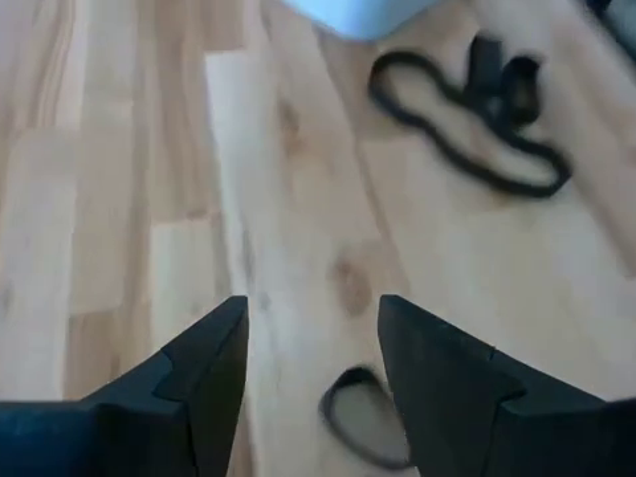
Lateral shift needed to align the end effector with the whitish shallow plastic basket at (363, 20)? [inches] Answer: For the whitish shallow plastic basket at (363, 20): 2.0 in to the right.
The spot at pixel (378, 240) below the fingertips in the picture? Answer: No.
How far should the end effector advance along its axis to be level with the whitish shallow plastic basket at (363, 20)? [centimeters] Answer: 25.8 cm or so.
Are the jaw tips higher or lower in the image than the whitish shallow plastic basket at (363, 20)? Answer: The jaw tips are lower in the image.
